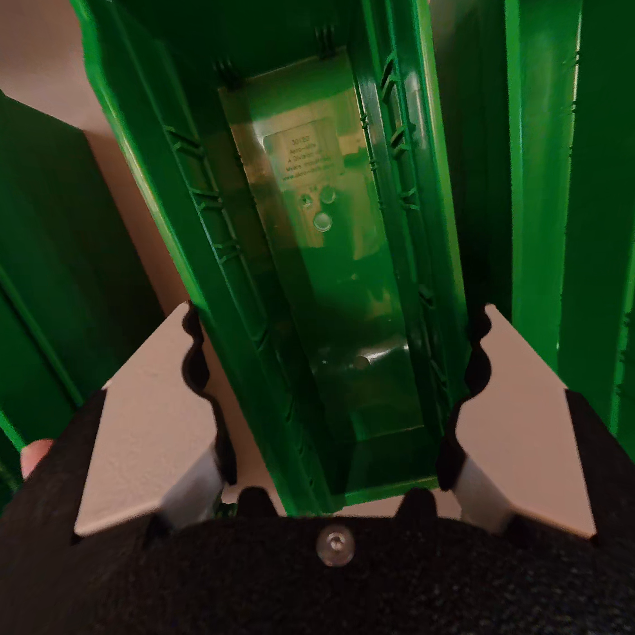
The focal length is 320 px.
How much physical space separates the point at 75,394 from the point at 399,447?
206mm

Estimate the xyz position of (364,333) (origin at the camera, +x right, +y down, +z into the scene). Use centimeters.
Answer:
(3.7, 1.2, 22.7)

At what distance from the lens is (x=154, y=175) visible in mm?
115

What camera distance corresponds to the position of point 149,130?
0.391 feet

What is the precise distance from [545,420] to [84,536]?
9.7cm

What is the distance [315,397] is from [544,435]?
179 millimetres

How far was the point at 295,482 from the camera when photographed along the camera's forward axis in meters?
0.164

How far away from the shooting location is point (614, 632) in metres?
0.039

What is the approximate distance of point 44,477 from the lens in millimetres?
66

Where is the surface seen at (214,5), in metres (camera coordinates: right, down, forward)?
(-0.039, -0.121, 0.131)

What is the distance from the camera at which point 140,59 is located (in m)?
0.124

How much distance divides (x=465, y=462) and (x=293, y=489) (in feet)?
0.398

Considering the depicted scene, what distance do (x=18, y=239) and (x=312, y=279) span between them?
14.3 centimetres

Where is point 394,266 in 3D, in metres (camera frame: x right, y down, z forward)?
(0.054, -0.033, 0.208)

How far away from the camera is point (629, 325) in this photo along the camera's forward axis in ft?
0.532

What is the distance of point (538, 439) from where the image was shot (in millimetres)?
67

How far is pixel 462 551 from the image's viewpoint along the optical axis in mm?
46
